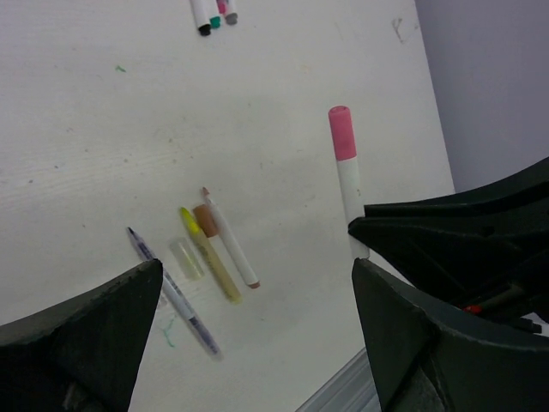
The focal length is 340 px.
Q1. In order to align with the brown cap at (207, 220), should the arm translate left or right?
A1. Left.

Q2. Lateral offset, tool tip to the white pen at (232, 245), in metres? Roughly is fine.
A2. Left: 0.04 m.

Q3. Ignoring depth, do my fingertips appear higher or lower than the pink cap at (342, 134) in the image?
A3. Lower.

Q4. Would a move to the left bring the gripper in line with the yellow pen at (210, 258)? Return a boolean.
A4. True

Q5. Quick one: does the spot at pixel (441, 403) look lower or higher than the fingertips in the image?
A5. Lower.

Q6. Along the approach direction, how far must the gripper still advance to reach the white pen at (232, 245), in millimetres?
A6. Roughly 108 mm.

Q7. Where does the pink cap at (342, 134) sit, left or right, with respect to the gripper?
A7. Right.

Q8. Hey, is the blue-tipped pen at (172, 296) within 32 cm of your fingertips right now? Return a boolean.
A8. True

